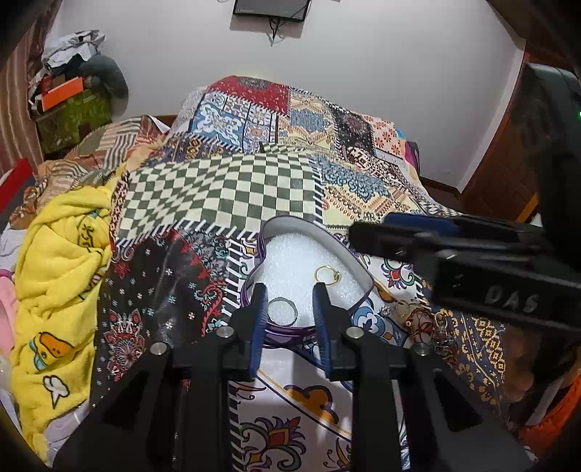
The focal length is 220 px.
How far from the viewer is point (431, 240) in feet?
0.26

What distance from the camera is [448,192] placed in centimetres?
186.0

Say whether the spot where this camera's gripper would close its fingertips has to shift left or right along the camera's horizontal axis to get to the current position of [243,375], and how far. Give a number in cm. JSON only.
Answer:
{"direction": "left", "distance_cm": 1.7}

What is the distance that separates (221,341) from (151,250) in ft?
0.50

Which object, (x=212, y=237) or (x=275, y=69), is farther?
(x=275, y=69)

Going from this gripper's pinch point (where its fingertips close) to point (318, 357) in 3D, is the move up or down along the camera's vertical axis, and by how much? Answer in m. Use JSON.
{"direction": "down", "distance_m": 0.053}

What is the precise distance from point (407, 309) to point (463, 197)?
2.27 meters

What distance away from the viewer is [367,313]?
0.596 ft

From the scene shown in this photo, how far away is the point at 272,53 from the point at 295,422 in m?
1.48

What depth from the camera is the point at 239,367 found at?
0.214ft

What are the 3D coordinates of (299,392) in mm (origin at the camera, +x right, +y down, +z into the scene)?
(5, 104, 119)

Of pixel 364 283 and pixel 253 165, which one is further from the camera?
pixel 253 165

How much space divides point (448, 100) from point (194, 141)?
5.965 feet

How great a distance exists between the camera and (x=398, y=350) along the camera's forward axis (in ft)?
0.22

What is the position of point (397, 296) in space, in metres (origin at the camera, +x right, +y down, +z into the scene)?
(0.109, 0.064, 0.207)

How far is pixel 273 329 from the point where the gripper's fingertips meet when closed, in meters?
0.03

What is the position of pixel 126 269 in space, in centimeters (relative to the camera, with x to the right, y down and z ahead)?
(-17.0, 3.7, 18.2)

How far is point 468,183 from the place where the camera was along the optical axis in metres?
1.65

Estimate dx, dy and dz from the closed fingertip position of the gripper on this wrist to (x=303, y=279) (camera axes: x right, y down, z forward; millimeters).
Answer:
(9, 0, 38)

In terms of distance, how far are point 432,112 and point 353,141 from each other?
1305mm

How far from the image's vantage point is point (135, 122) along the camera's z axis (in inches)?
25.83

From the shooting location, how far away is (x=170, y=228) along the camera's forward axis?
0.610 feet

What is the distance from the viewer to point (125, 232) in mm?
203

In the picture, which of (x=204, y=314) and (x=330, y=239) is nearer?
(x=204, y=314)

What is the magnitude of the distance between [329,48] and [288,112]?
0.89 m

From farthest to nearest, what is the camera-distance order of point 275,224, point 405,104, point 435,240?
point 405,104
point 275,224
point 435,240

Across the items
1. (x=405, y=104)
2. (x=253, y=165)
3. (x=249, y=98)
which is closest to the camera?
(x=253, y=165)
